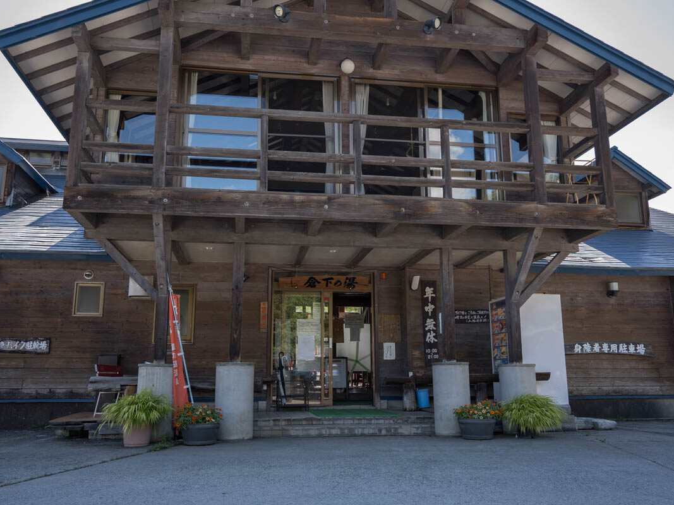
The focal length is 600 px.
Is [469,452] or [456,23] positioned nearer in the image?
[469,452]

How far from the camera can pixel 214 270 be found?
444 inches

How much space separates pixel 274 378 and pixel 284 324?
1497mm

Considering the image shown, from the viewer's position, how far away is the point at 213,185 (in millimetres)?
9496

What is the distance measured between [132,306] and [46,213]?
3.18m

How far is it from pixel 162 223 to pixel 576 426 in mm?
7166

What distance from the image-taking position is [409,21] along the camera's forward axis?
30.2 feet

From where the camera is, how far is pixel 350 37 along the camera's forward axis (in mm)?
9074

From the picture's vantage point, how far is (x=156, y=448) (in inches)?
301

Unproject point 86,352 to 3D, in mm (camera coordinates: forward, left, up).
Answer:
(10764, 4527, -1812)

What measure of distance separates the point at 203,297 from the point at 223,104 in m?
3.56

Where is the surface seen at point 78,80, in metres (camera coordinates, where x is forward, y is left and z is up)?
(8.34, 3.62, 2.41)

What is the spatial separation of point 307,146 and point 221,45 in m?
3.89

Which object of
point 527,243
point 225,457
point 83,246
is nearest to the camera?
point 225,457

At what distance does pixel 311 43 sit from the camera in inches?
375

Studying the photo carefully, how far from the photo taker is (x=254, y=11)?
8.86 metres

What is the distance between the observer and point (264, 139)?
28.2ft

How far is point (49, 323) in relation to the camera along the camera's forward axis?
10.8 metres

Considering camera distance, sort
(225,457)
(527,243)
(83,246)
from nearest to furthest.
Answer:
(225,457) < (527,243) < (83,246)

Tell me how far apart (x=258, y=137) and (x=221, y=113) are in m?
1.20

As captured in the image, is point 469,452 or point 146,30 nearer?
point 469,452

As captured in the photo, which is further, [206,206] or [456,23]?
[456,23]

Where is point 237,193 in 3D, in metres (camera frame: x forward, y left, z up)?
(8.18, 1.36, 0.81)
